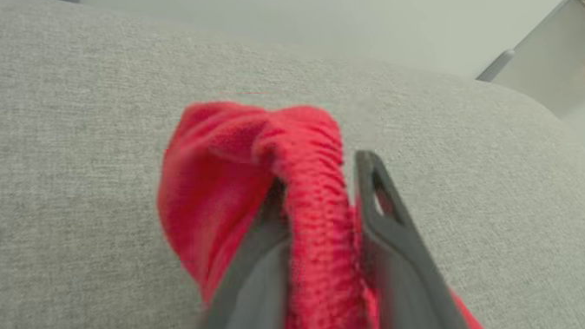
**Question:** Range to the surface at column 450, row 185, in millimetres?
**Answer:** 289 mm

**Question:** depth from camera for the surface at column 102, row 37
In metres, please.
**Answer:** 0.240 m

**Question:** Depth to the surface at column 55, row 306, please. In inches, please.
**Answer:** 5.6 in

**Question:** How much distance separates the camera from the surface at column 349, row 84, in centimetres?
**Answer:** 32.5 cm

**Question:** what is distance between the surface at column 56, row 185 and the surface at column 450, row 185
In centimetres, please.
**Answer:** 23.4 cm

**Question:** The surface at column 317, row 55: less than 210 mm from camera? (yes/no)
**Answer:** no

